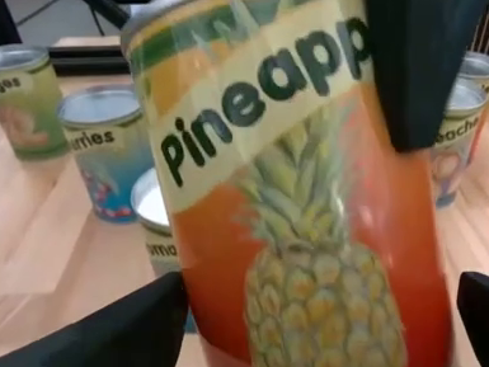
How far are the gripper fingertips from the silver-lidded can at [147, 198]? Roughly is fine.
15 centimetres
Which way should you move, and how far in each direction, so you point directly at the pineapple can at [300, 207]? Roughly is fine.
1 centimetre to the left, 3 centimetres up
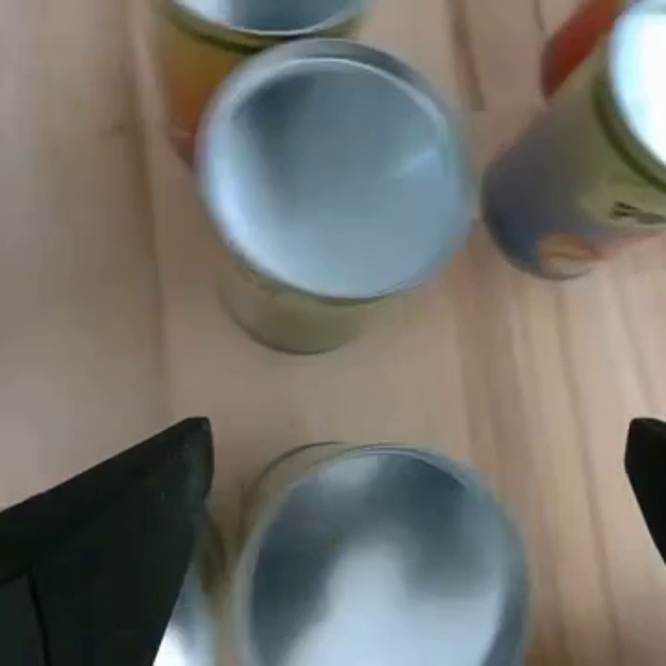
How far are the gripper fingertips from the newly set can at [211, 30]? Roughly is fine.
12 centimetres
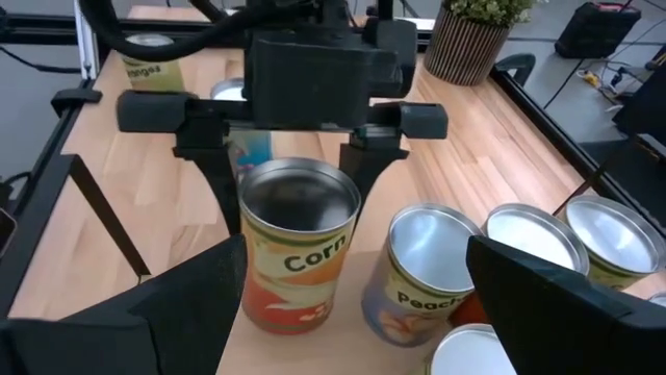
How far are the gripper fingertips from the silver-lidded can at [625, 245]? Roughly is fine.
24 centimetres
